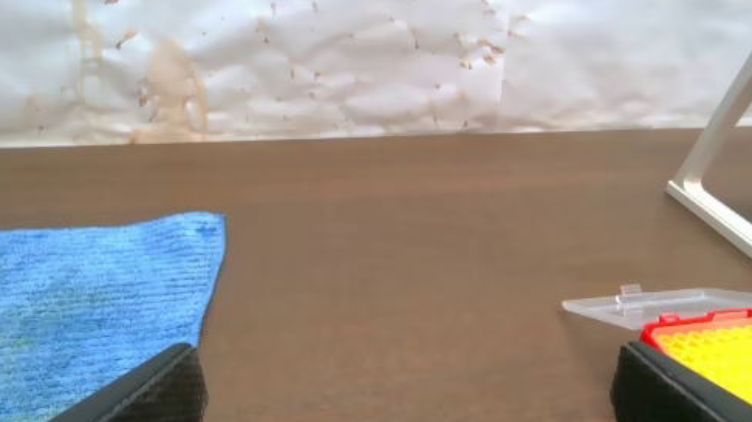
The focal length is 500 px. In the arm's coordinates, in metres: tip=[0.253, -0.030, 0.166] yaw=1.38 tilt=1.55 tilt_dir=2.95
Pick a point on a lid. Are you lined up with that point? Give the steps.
Lid: at (628, 309)
Spot straight below the gripper: below the image
Error right in the image ≈ 0.166 m
Error up in the image ≈ 0.225 m
Image right, in the arm's axes = (cos(yaw), sin(yaw)) = (cos(1.38), sin(1.38)) = (0.190, 0.982)
Image up, in the arm's axes = (-sin(yaw), cos(yaw)) = (-0.982, 0.190)
Move = error right × image right + error up × image up = 0.166 × (0.190, 0.982) + 0.225 × (-0.982, 0.190) = (-0.189, 0.206) m
Target = tip + move = (0.253, -0.030) + (-0.189, 0.206) = (0.064, 0.176) m
Length of the move = √((-0.189)² + 0.206²) = 0.280 m
Lined up (within 0.02 m)? 0.280 ≥ 0.02, so no
